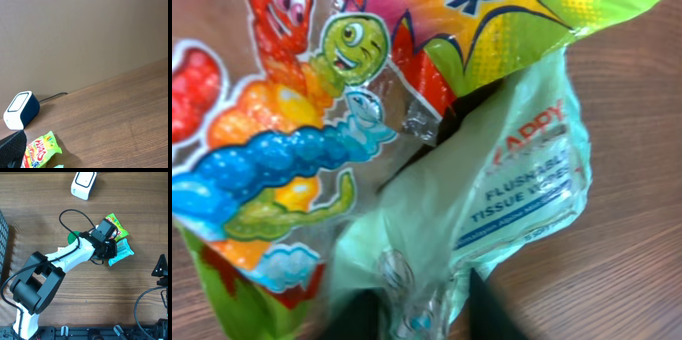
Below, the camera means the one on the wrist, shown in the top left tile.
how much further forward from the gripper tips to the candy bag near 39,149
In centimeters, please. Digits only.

17.9

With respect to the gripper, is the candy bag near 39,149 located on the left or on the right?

left

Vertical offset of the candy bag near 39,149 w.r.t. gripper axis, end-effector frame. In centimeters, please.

down 21.1

